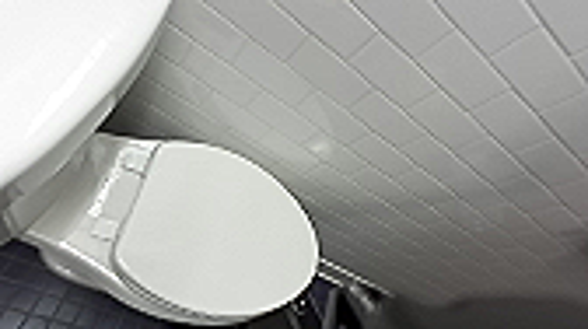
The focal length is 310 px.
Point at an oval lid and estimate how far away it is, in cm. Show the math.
Location: (218, 250)
Edges: (139, 201), (309, 275)
Size in the image = √((309 − 139)² + (275 − 201)²) = 185 px
Actual size ≈ 41.0 cm
Distance = focal length × actual size ÷ size in the image = 310 × 41.0 ÷ 185 = 68.7 cm
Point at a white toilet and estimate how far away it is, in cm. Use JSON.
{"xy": [155, 218], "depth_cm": 60.9}
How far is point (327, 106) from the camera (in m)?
0.626
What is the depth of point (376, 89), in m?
0.571
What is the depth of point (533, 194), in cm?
70.8
